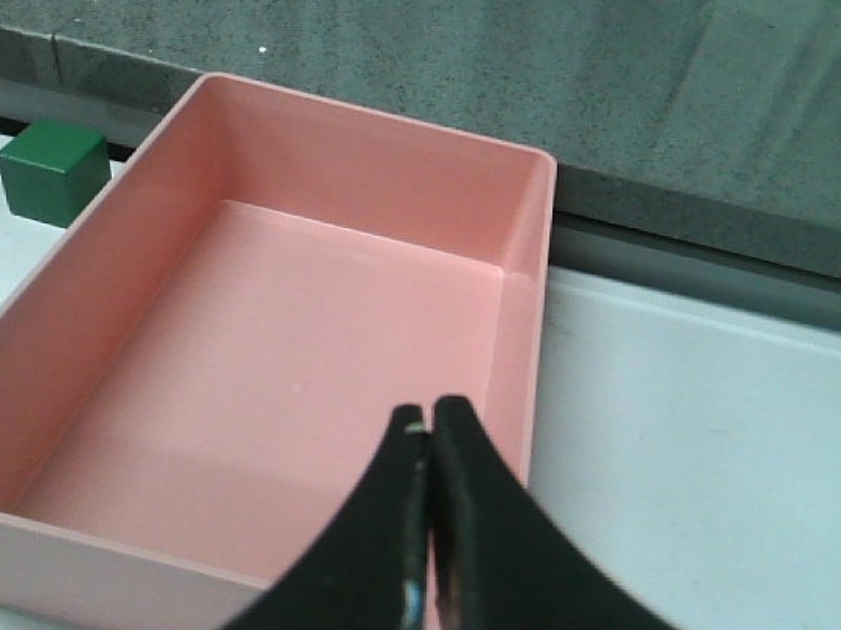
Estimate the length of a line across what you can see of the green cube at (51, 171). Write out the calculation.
Real size ≈ 6.8 cm
Edges: (39, 221), (64, 123)
Size in pixels = sqrt((64 - 39)^2 + (221 - 123)^2) = 101 px
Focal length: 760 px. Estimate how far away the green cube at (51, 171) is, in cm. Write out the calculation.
Depth = focal length * real size / size in pixels = 760 * 6.8 / 101 = 51.2 cm
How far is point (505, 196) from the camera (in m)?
0.520
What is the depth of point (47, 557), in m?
0.285
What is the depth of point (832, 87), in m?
0.678
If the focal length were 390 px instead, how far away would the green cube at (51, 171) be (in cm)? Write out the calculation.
Depth = focal length * real size / size in pixels = 390 * 6.8 / 101 = 26.3 cm
